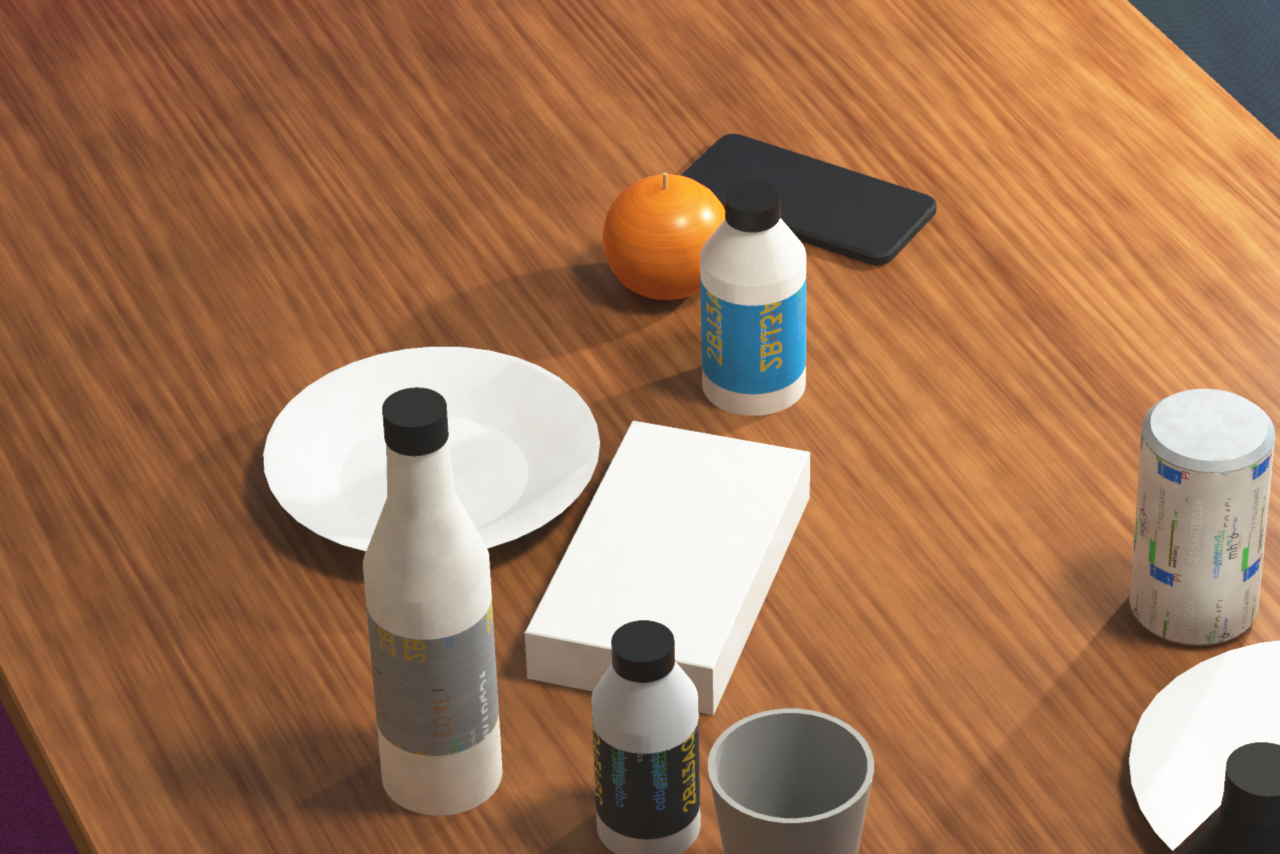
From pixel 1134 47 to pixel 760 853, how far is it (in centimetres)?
81.8

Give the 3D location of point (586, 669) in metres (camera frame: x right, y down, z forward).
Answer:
(-0.027, 0.123, 1.974)

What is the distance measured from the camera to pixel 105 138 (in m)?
2.389

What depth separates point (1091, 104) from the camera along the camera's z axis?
239.2cm

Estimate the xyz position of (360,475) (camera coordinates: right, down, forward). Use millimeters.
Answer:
(-152, 26, 2119)

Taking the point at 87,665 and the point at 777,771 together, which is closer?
the point at 777,771

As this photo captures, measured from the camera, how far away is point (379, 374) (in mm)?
2166

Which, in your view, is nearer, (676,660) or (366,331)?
(676,660)

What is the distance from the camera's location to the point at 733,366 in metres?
2.140

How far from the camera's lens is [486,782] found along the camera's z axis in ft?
6.287

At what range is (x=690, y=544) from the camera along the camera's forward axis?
2022mm

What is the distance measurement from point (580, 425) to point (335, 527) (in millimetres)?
151

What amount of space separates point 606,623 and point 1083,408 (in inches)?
13.27

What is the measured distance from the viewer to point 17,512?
6.913ft

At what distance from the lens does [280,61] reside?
2452mm

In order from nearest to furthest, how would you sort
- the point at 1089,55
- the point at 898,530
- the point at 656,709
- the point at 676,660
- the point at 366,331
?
the point at 656,709, the point at 676,660, the point at 898,530, the point at 366,331, the point at 1089,55

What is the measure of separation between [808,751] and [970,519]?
0.279 m
